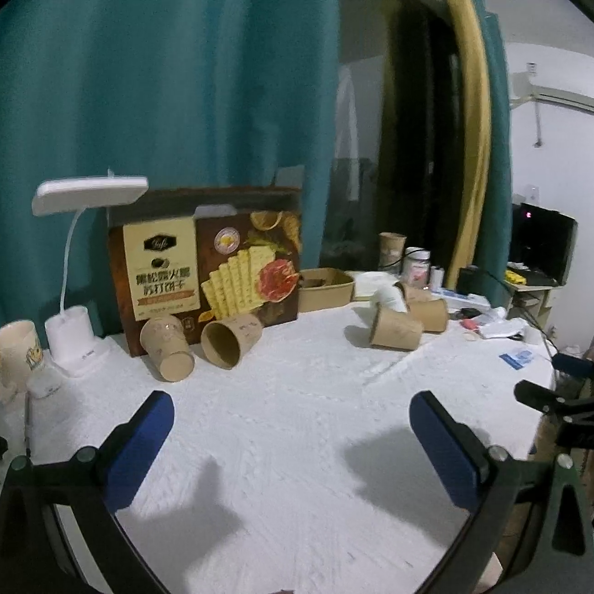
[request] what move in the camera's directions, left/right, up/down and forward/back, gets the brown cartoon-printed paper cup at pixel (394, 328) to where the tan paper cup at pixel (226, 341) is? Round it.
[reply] left 11 inches, down 1 inch, back 0 inches
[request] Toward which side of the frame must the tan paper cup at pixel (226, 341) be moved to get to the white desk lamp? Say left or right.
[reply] left
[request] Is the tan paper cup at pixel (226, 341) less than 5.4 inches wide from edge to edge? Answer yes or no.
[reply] yes
